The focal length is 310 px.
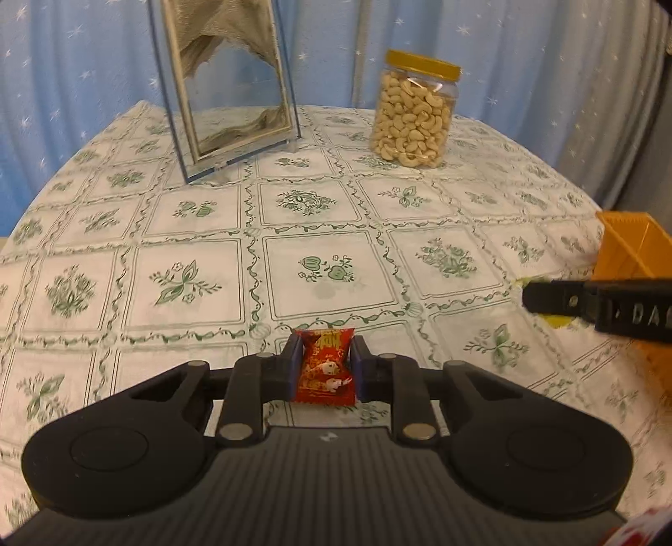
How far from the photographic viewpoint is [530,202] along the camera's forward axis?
341 millimetres

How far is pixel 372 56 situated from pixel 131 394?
0.66m

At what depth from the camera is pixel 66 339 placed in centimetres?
15.1

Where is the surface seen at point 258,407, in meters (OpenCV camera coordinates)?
(-0.017, 0.035, 0.070)

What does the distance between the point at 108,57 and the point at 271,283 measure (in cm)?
59.7

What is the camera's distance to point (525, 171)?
424mm

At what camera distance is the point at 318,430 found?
0.201 ft

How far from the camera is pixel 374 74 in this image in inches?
22.00

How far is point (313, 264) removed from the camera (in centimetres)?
22.5

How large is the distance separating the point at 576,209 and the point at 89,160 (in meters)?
0.70

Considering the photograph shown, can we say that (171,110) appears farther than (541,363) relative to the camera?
Yes

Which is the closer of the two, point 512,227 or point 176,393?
point 176,393

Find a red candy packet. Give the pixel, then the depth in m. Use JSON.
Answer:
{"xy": [326, 368], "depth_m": 0.137}

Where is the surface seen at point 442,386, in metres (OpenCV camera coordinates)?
(0.036, 0.038, 0.090)

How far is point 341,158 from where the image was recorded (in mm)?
357

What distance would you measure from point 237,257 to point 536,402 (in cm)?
20.4

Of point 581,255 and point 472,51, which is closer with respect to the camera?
point 581,255

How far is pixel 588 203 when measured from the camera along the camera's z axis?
37.6 centimetres
